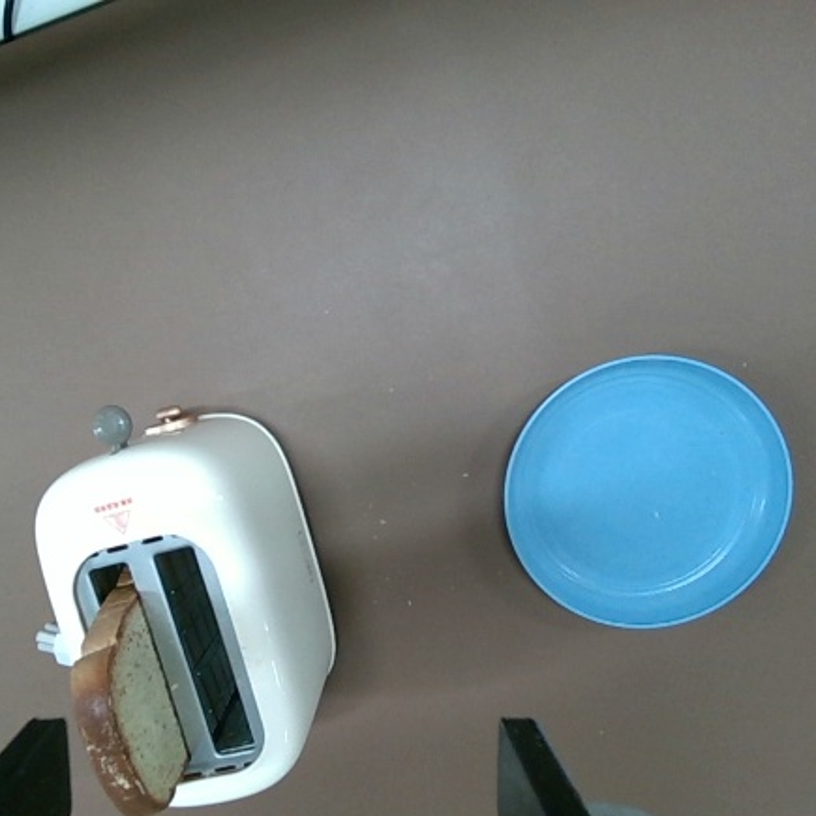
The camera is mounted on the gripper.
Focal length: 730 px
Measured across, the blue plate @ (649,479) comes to 0.199 metres.
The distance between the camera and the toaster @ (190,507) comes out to 0.410 metres.
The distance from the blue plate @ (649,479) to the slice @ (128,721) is 0.392 metres.
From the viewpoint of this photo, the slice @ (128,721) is 0.372 metres away.
